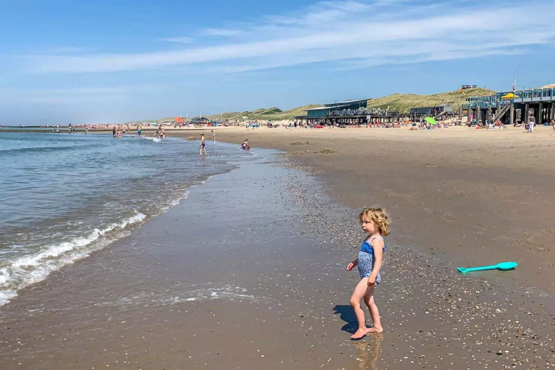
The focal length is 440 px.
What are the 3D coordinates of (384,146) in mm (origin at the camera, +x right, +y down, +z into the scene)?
(6847, -2459, 28000)

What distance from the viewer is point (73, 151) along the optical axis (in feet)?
125

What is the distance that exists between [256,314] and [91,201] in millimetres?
8635

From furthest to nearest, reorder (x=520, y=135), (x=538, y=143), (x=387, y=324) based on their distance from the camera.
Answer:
(x=520, y=135) > (x=538, y=143) > (x=387, y=324)

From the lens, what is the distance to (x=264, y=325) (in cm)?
424

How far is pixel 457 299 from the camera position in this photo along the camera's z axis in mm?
4766

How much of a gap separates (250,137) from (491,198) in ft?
153

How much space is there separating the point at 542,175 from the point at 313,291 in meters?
10.7

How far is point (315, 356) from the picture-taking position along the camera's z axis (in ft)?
12.0

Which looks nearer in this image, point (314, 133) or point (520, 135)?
point (520, 135)

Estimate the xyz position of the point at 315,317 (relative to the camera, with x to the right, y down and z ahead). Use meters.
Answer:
(0.38, 1.33, 4.39)

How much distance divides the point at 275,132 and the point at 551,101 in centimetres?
3737

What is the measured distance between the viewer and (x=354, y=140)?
3631 centimetres

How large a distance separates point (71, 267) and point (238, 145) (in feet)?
119

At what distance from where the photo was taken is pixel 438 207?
9383 millimetres

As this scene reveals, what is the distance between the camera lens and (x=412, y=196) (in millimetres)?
10734

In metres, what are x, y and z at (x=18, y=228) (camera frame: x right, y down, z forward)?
(-5.01, 0.85, 8.51)

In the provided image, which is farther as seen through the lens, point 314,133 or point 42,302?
point 314,133

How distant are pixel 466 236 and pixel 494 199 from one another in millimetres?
3233

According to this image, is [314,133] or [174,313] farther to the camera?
[314,133]

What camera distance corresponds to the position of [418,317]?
4316 mm

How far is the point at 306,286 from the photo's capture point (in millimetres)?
5273

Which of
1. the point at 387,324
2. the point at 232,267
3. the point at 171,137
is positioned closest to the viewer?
the point at 387,324
